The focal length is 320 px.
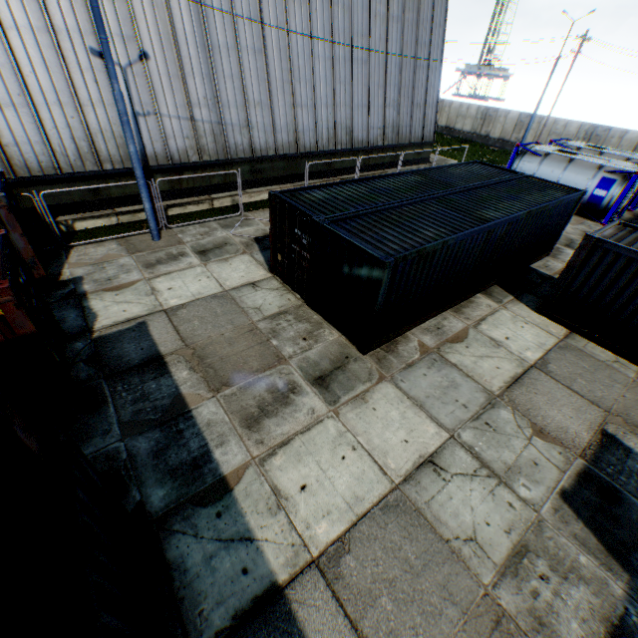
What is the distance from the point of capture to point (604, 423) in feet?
26.0

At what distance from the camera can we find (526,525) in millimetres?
5973

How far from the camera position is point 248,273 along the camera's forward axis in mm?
11969

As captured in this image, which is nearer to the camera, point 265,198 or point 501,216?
point 501,216

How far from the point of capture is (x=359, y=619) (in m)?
4.79

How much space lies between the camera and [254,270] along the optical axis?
1216 cm

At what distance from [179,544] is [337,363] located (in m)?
5.15

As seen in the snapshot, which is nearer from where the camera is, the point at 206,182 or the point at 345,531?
the point at 345,531

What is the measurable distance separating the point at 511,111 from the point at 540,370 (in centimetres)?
3802

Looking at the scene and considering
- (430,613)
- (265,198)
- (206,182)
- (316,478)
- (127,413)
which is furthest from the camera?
(265,198)

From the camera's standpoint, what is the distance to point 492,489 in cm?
644

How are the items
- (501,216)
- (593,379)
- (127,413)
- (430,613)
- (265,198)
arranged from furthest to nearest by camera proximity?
(265,198), (501,216), (593,379), (127,413), (430,613)

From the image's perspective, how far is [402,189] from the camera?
11836mm

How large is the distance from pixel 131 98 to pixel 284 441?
1532 cm

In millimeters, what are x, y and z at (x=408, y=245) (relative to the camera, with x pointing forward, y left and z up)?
(8203, -2294, 1884)

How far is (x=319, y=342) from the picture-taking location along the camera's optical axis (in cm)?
938

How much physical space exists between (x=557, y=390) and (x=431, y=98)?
2359 centimetres

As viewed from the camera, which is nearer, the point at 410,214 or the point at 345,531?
the point at 345,531

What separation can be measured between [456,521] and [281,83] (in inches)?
788

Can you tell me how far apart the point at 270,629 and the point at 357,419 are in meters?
3.91

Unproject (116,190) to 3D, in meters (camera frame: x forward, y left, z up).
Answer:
(14.32, 9.11, 5.75)

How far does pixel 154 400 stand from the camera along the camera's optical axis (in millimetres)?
7441

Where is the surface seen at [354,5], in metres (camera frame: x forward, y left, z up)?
(17.67, -1.96, 17.37)
